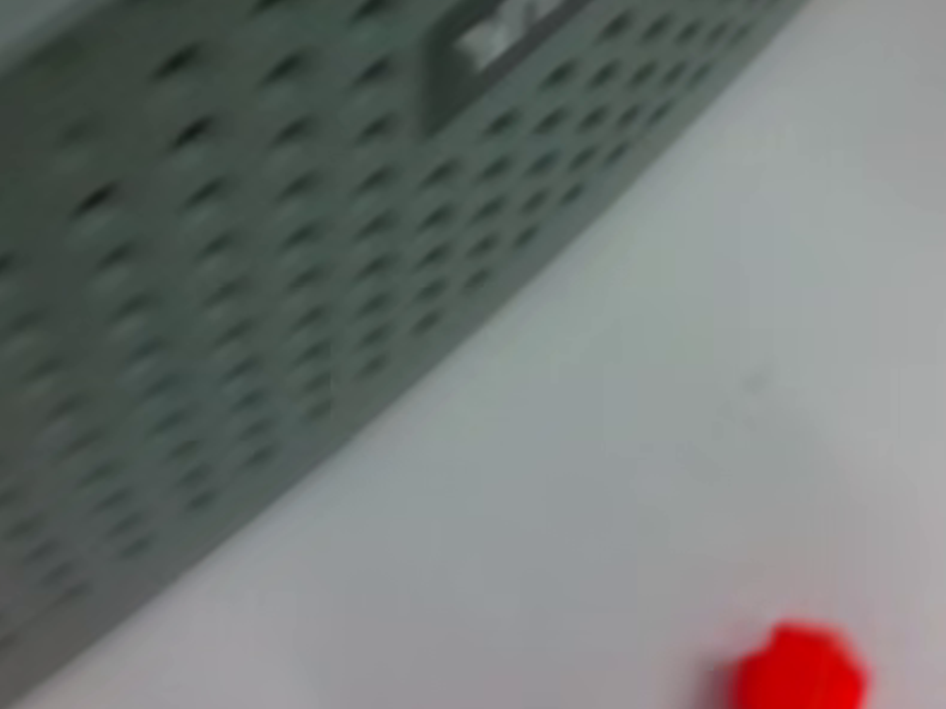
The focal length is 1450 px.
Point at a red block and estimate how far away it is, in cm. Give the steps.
Pixel: (801, 691)
Edges: (735, 676), (860, 707)
Span in the image = √((860 − 735)² + (707 − 676)²) = 129 px
Real span ≈ 1.8 cm
Distance = focal length × real span ÷ span in the image = 1450 × 1.8 ÷ 129 = 20.2 cm
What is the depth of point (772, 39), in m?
0.272
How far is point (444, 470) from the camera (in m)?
0.234
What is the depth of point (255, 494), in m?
0.203
